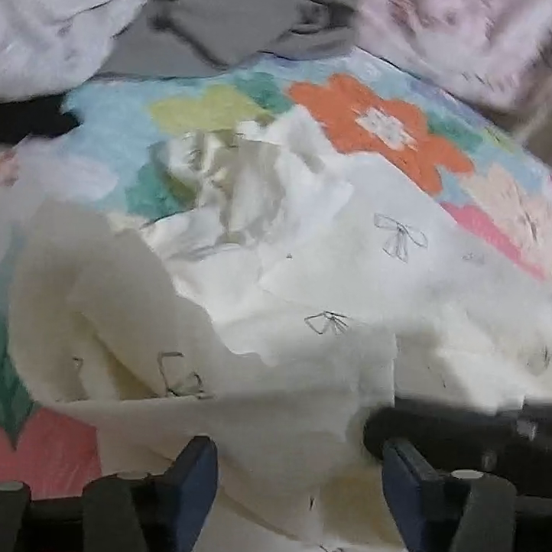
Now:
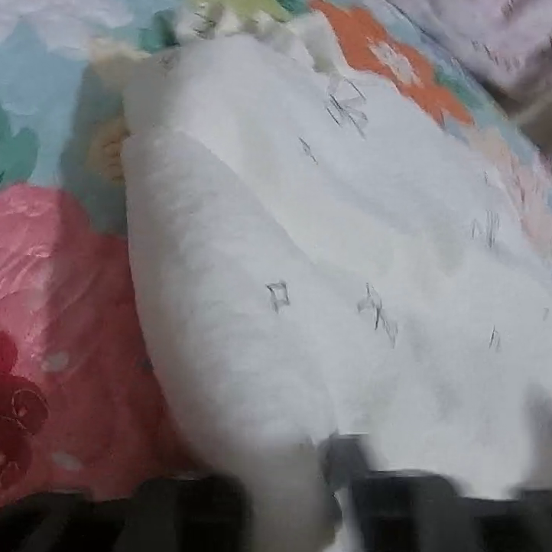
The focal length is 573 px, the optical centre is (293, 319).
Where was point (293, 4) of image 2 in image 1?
[273, 100]
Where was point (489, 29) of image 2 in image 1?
[475, 56]
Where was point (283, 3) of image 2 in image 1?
[263, 103]
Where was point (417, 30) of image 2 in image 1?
[404, 76]
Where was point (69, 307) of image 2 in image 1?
hidden
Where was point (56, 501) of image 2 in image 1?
on the gripper
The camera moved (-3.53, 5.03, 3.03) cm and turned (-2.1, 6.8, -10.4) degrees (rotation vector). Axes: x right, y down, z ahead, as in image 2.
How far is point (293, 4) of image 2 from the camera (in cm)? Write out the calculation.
Same point in image 1: (273, 100)
Lens distortion: too large to triangulate
Depth ~ 41.4 cm
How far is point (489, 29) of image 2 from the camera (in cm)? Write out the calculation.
Same point in image 1: (475, 56)
Lens distortion: too large to triangulate
Depth ~ 61.5 cm
